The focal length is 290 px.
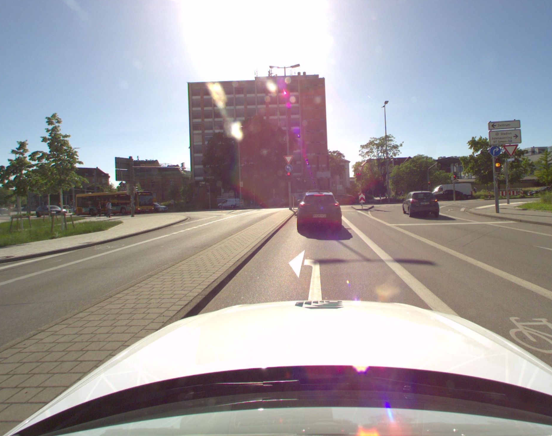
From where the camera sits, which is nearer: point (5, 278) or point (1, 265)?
point (5, 278)

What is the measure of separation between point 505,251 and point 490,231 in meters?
3.63

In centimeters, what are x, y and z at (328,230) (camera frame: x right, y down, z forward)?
(212, 49, 1123)

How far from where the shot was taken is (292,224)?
13.8 m

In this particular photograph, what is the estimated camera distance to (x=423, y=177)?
47.6m

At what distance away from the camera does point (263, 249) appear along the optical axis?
7.97m

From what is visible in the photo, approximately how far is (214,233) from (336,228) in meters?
4.90

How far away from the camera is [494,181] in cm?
4759

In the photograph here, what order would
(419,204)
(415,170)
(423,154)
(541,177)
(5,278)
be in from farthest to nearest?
1. (541,177)
2. (423,154)
3. (415,170)
4. (419,204)
5. (5,278)

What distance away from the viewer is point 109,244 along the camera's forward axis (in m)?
11.4

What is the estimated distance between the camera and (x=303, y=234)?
10.4m

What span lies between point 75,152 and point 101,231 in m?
4.36

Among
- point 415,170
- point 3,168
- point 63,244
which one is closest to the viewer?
point 63,244

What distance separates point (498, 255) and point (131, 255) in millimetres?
9371

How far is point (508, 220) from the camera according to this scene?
12248mm

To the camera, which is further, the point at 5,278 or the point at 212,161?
the point at 212,161

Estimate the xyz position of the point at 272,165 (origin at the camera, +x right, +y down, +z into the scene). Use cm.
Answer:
(-45, -1135, 6283)

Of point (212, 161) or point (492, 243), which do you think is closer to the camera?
point (492, 243)

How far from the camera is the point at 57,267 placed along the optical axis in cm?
794

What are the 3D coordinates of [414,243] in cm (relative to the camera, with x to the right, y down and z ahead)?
(406, 74, 798)

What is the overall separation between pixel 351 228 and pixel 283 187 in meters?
52.6

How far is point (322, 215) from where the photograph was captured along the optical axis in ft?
35.7

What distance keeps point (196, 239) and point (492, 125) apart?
1640cm
